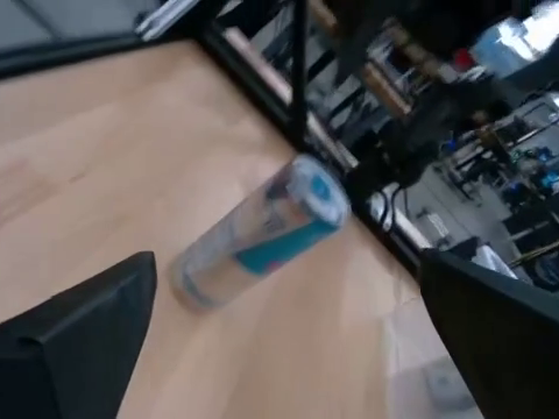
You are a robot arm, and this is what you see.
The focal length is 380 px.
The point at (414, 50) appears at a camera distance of 0.330 meters.
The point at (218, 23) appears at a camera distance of 0.575 meters.
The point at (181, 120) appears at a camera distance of 0.415 meters.
